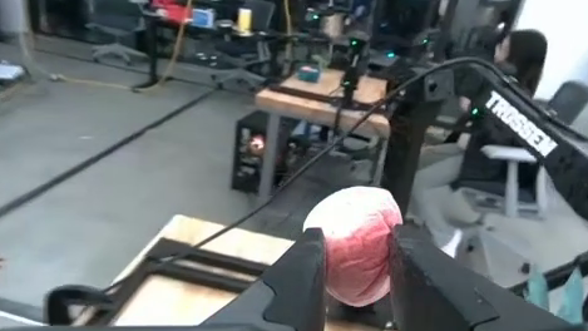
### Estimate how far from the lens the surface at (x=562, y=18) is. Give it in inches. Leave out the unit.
159.9

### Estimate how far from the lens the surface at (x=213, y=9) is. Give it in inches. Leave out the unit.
159.1

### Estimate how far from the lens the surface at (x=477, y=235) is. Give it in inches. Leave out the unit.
97.9

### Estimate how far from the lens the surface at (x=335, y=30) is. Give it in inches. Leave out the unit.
127.1

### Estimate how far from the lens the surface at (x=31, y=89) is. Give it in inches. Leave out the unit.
154.9

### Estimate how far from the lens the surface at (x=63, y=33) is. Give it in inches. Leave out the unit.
200.4

